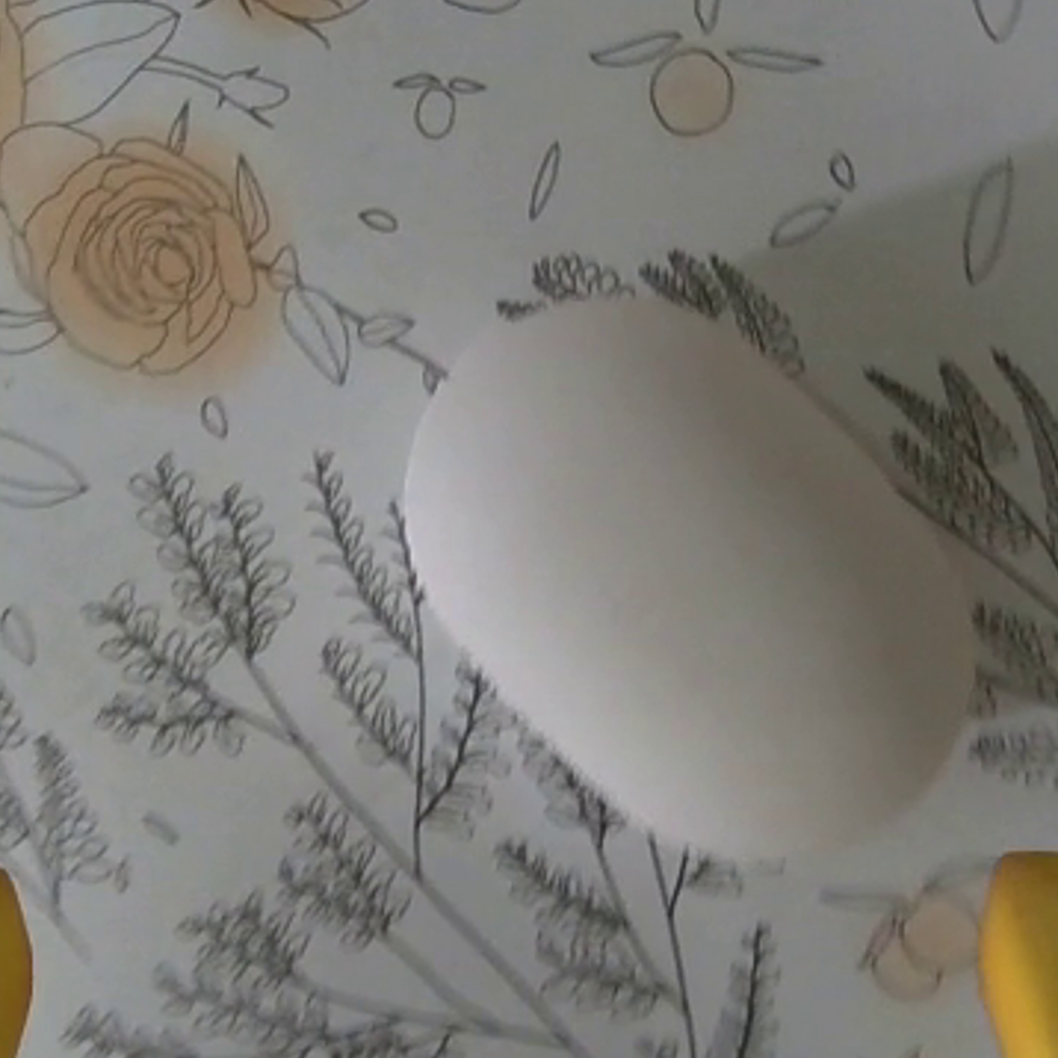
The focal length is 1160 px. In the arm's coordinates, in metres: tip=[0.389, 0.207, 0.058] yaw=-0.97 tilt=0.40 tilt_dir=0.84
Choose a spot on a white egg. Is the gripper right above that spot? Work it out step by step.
White egg: pixel (681, 568)
Spot straight below the gripper: (534, 763)
Gap right in the image ≈ 0.015 m
Gap up in the image ≈ 0.026 m
Image right, in the arm's axes = (cos(yaw), sin(yaw)) = (cos(-0.97), sin(-0.97)) = (0.565, -0.825)
Image up, in the arm's axes = (-sin(yaw), cos(yaw)) = (0.825, 0.565)
Move = gap right * image right + gap up * image up = 0.015 * (0.565, -0.825) + 0.026 * (0.825, 0.565) = (0.030, 0.002) m
Goal = tip + move = (0.389, 0.207) + (0.030, 0.002) = (0.419, 0.209) m
Length of the move = sqrt(0.030^2 + 0.002^2) = 0.030 m
Lined up (within 0.02 m)? 0.030 >= 0.02, so no
